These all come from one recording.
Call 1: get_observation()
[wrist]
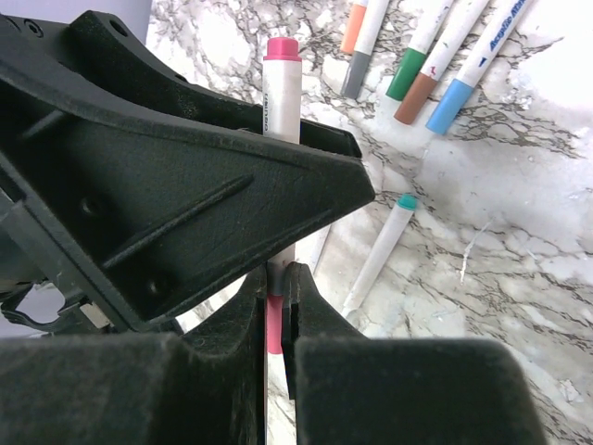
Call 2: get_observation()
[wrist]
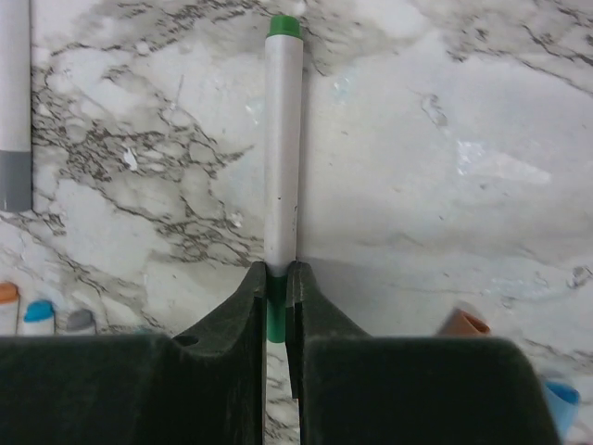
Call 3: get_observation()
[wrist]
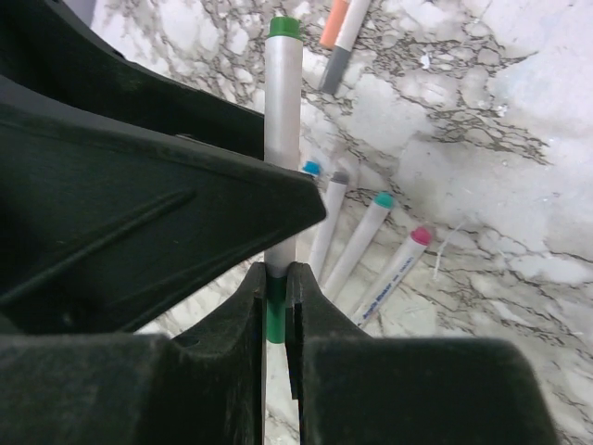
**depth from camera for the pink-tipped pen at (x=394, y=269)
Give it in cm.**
It's roughly 22.9 cm from the lens.

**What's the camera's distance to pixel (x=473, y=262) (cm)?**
Close to 21.0 cm.

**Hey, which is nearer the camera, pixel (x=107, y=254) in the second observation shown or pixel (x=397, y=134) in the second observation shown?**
Pixel (x=397, y=134) in the second observation shown.

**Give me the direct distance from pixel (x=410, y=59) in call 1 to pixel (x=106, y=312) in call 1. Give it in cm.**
Approximately 21.2 cm.

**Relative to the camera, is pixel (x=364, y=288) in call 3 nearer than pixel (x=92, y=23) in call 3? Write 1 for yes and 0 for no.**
1

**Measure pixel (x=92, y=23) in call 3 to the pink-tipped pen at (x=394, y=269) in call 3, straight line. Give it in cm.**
About 51.4 cm apart.

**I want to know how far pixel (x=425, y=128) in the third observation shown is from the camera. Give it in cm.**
Roughly 22.4 cm.

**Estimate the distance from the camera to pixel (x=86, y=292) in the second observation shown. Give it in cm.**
Estimated at 18.8 cm.

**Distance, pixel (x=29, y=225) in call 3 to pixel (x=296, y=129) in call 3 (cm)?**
The distance is about 8.6 cm.

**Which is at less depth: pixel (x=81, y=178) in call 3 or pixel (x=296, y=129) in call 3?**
The closer one is pixel (x=81, y=178) in call 3.

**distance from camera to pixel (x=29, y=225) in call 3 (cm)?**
Pixel (x=29, y=225) in call 3 sits about 8.4 cm away.

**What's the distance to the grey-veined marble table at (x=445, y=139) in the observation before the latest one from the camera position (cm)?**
12.9 cm.

